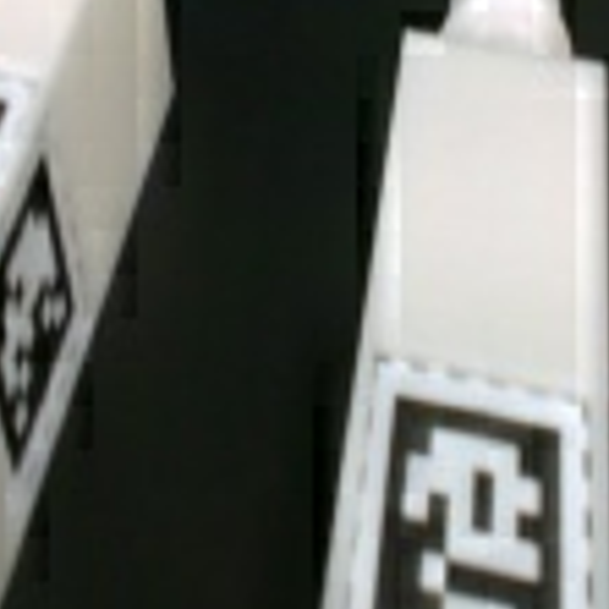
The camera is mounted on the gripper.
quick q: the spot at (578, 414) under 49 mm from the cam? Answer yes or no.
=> No.
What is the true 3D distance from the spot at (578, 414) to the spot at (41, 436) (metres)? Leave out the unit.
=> 0.082
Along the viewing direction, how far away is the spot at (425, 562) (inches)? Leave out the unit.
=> 3.7
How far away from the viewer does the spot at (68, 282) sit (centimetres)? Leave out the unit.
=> 14.2
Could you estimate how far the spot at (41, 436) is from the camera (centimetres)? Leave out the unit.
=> 13.7
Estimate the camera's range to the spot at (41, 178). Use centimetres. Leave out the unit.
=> 13.1
